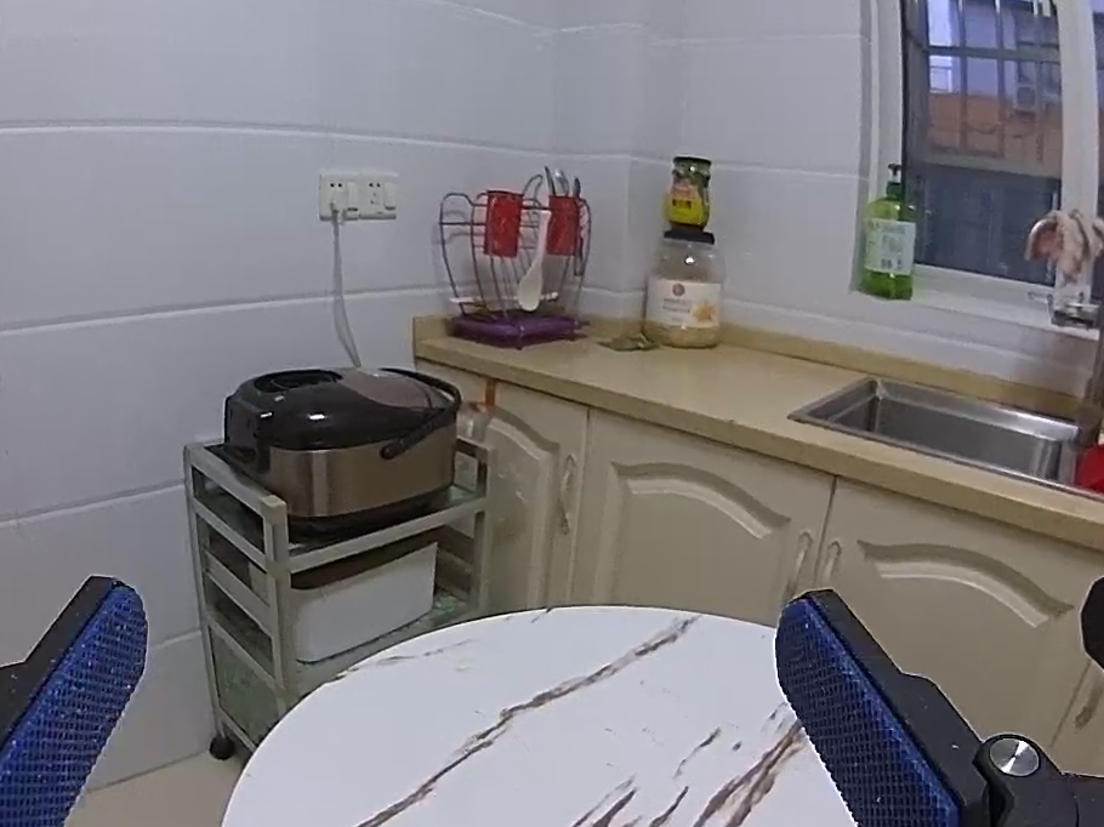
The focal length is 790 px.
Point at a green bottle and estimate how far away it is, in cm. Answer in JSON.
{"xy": [889, 220], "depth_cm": 139.5}
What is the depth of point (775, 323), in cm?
161.7
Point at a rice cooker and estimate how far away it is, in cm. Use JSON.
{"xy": [357, 449], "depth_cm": 117.9}
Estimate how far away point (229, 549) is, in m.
1.276
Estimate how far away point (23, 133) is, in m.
1.025
